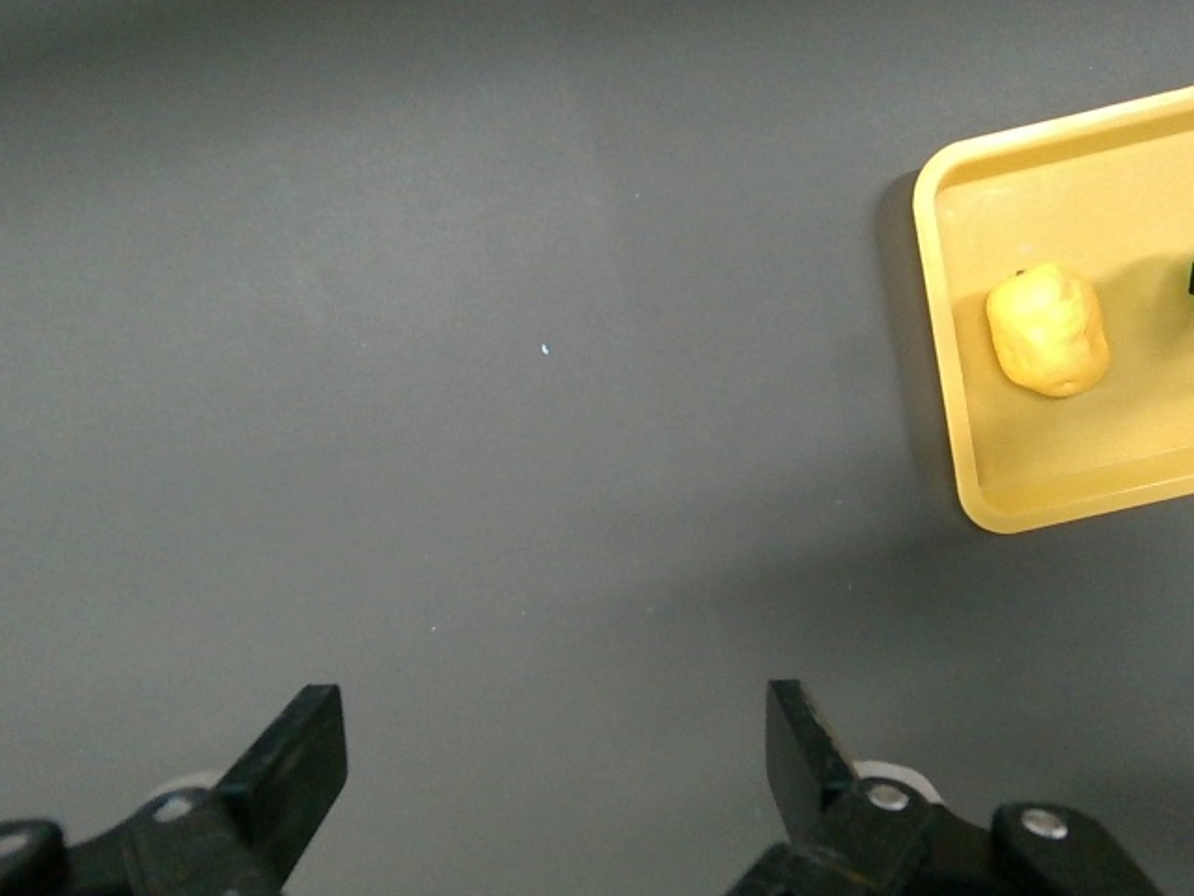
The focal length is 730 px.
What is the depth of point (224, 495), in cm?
52.1
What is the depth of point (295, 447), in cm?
51.6
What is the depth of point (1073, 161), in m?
0.486
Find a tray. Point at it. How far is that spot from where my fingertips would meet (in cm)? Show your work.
Where the fingertips would meet: pixel (557, 729), depth ≈ 16.4 cm
Tray: pixel (1088, 191), depth ≈ 48.9 cm
Ahead = object depth - fingertip depth = 48.9 - 16.4 = 32.5 cm
Right of the fingertips ≈ 34.2 cm
Down from the fingertips ≈ -24.3 cm
Total distance = √(ahead² + right² + down²) = √(32.5² + 34.2² + (-24.3)²) = 53.1 cm
